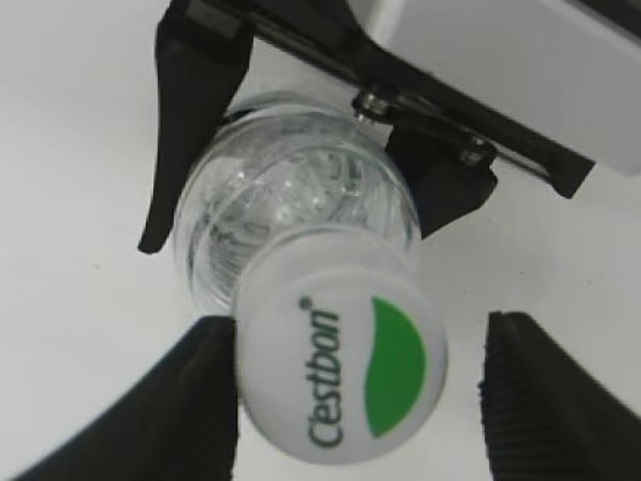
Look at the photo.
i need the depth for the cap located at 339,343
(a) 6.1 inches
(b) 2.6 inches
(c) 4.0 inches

c

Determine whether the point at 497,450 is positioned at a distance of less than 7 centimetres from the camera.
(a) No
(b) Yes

a

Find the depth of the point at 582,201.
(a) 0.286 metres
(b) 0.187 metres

a

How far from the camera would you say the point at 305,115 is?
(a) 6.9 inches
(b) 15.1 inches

a

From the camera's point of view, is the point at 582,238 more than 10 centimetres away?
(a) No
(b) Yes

b

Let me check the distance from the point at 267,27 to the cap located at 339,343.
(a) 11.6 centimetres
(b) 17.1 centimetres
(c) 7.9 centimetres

a

